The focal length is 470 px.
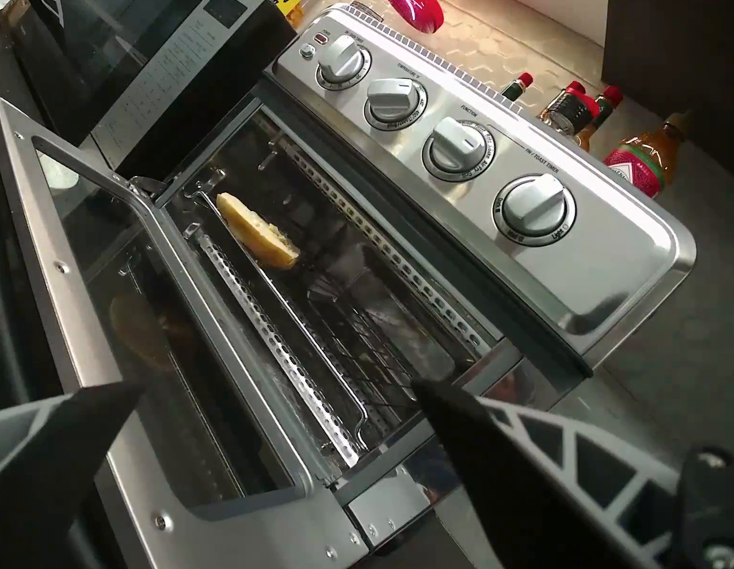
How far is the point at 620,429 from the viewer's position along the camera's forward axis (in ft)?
1.967

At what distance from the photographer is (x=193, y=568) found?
16.1cm

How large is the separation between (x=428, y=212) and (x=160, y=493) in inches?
9.90

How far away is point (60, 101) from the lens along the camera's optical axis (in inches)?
20.63

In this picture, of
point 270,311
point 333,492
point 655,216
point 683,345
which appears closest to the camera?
point 655,216

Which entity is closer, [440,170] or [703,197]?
[440,170]

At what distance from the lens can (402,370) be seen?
344 mm

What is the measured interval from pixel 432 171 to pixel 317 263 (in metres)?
0.118

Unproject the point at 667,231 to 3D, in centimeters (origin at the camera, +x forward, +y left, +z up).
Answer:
(28.8, -18.4, 3.1)

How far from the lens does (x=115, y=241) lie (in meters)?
0.429

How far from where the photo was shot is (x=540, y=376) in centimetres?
30.4

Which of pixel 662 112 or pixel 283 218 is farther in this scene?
pixel 662 112

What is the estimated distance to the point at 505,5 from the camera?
773mm

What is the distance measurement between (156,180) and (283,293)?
21.0cm

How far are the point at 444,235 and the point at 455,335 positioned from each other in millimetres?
71

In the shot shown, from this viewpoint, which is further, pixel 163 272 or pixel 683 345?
pixel 683 345

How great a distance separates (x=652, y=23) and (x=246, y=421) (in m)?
0.606

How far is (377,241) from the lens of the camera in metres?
0.372

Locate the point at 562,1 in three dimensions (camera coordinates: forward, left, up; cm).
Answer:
(67.0, -30.3, 41.9)

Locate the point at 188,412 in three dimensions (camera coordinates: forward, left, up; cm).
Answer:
(36.2, 14.3, -10.7)

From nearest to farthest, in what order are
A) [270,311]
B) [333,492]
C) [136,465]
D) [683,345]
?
[136,465], [333,492], [270,311], [683,345]

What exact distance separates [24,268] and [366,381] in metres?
0.245

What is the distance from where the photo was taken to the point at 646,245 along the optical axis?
0.287 metres
